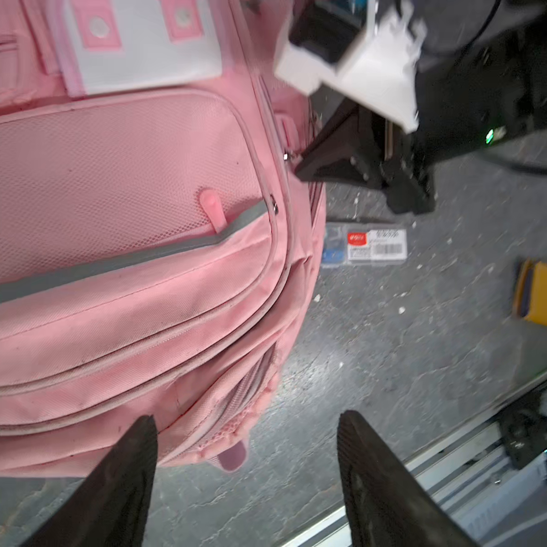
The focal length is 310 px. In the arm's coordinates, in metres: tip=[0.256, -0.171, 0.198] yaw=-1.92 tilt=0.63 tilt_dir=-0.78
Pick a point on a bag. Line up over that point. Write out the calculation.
Bag: pixel (72, 237)
Where the gripper would land: (194, 357)
Error right in the picture ≈ -0.076 m
Error up in the picture ≈ 0.074 m
Picture right, in the arm's axes = (cos(yaw), sin(yaw)) = (cos(-1.92), sin(-1.92)) = (-0.342, -0.940)
Picture up, in the arm's axes = (-sin(yaw), cos(yaw)) = (0.940, -0.342)
Move = error right × picture right + error up × picture up = -0.076 × (-0.342, -0.940) + 0.074 × (0.940, -0.342) = (0.096, 0.046) m
Goal = tip + move = (0.256, -0.171) + (0.096, 0.046) = (0.352, -0.125) m
Length of the move = √(0.096² + 0.046²) = 0.106 m
Lined up before moving (within 0.02 m)? 0.106 ≥ 0.02, so no
